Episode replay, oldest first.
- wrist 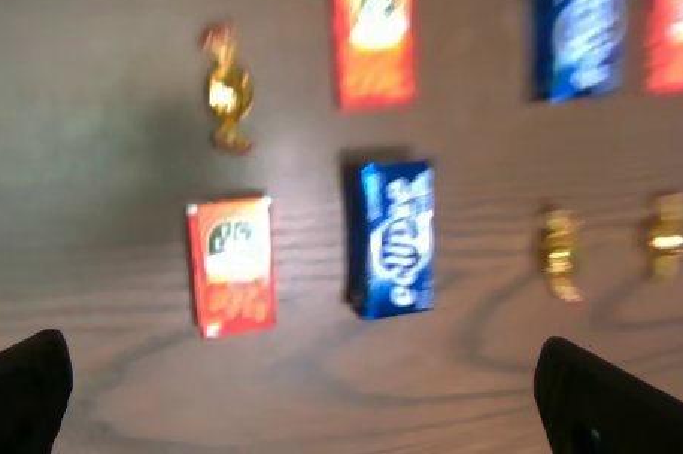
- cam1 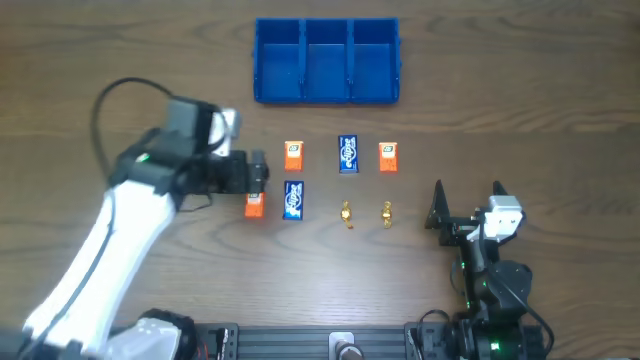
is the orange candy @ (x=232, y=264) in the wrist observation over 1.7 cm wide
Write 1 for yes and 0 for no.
1
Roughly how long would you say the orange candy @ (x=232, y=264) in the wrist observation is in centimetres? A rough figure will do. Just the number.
7
